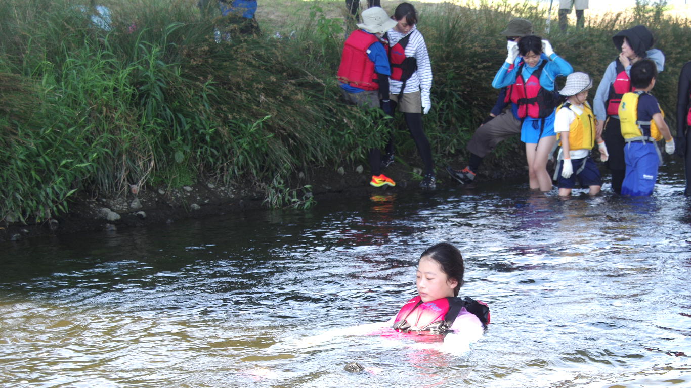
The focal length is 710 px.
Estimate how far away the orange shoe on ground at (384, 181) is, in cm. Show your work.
Edges: (369, 183), (395, 182)
Real span: about 36.8 cm
Span in pixels = sqrt((395 - 369)^2 + (183 - 182)^2) = 26 px
Depth = focal length * real span / span in pixels = 710 * 36.8 / 26 = 1004.9 cm
